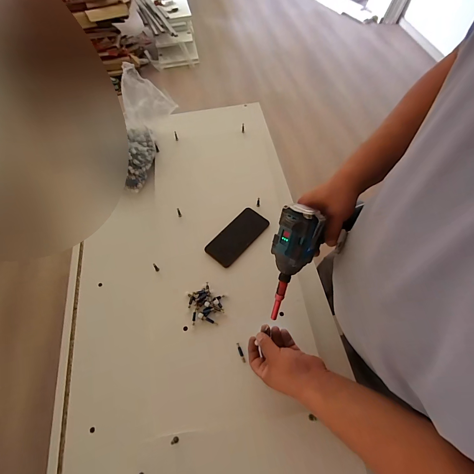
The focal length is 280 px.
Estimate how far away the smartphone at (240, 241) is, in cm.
68.3
